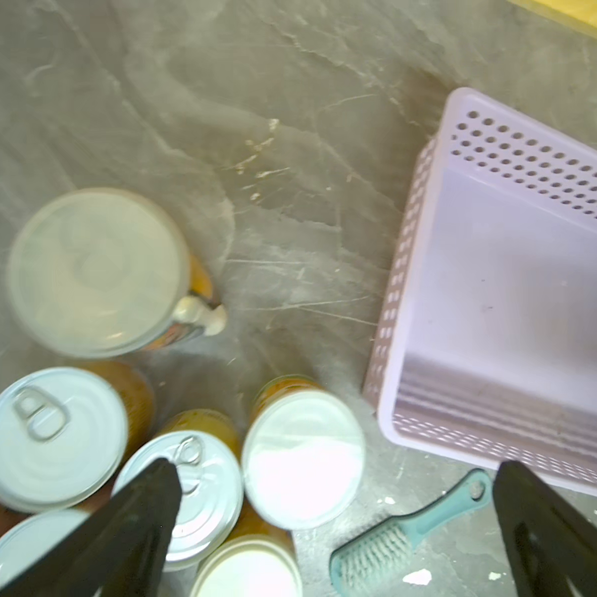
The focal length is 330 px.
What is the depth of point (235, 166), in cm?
29.6
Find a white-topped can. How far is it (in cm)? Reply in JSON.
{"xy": [51, 430], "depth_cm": 19.4}
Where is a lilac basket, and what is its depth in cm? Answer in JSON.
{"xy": [572, 291], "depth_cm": 36.0}
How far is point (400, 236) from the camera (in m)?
0.314
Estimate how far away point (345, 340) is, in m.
0.300
